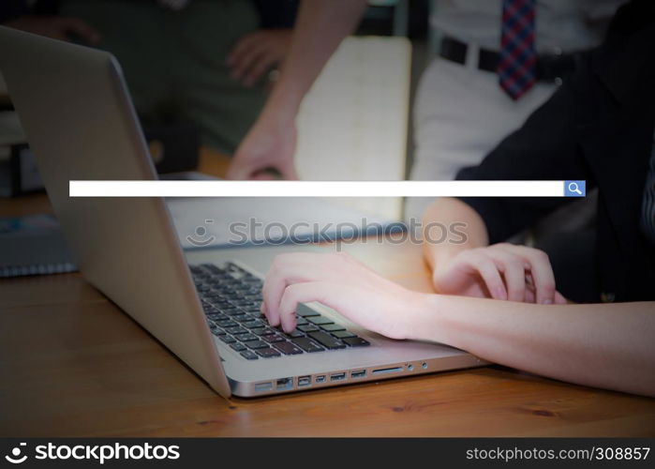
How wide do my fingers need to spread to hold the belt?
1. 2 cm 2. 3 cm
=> 2.
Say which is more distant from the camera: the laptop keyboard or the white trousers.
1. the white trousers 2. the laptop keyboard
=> 1.
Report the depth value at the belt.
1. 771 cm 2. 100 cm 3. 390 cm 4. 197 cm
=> 4.
